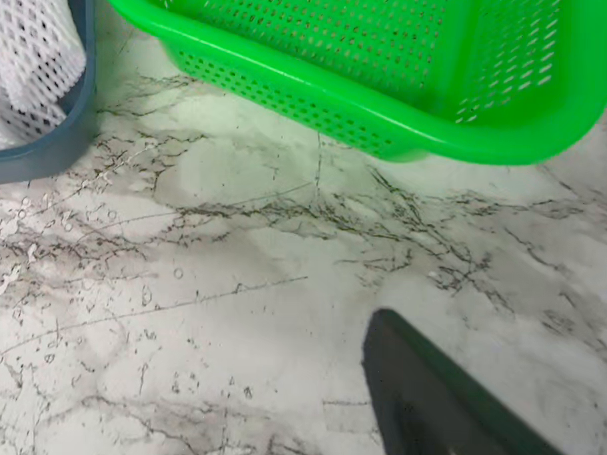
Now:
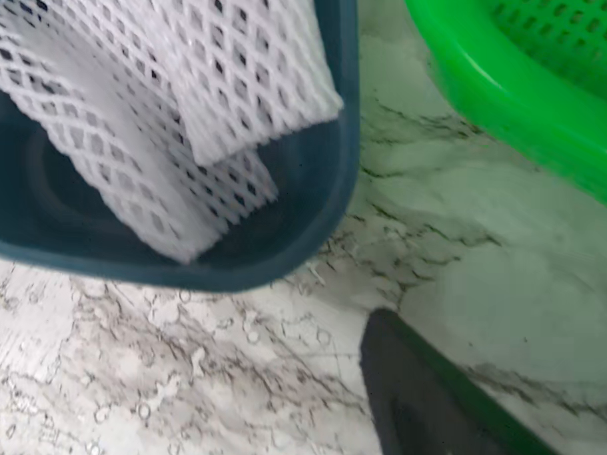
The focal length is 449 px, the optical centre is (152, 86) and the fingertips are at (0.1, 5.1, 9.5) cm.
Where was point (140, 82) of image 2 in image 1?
out of view
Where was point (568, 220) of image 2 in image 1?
[242, 117]
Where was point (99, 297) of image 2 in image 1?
out of view
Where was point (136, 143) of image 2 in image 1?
out of view
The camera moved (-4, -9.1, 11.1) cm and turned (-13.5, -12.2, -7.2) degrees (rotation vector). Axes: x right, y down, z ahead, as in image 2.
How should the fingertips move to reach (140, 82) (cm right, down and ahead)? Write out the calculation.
Same point in image 1: out of view, so can't triangulate
Estimated depth ≈ 20.0 cm
Right of the camera = (x - centre x) × depth / focal length = (140 - 152) × 20.0 / 449 = -0.5 cm
Down from the camera = (y - centre y) × depth / focal length = (82 - 86) × 20.0 / 449 = -0.2 cm
Offset = (right, down, depth) - fingertips = (-0.5, -0.2, 20.0) - (0.1, 5.1, 9.5) = (-0.6, -5.3, 10.5) cm
Between the fingers? no
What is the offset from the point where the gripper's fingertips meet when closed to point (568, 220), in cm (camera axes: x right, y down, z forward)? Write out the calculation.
Same point in image 1: (242, 117)
Lens distortion: small
With the camera's turn undone = (242, 117) rotated by (13.5, 12.2, 7.2) degrees = (351, 27)
Parallax in x = 351 - 568 = -217 px
Pixels from centre = 351 - 152 = 199 px
Depth = (focal length × move right - pixels from centre × move ahead) / parallax = (449 × (-4) - 199 × 11.1) / (-217) = (-1796 - 2208.9) / (-217) = -4004.9 / (-217) = 18.5 cm
Right of the camera ≈ 17.2 cm
Down from the camera ≈ 5.2 cm
Offset = (right, down, depth) - fingertips = (17.2, 5.2, 18.5) - (0.1, 5.1, 9.5) = (17.1, 0.1, 9.0) cm
Between the fingers? no
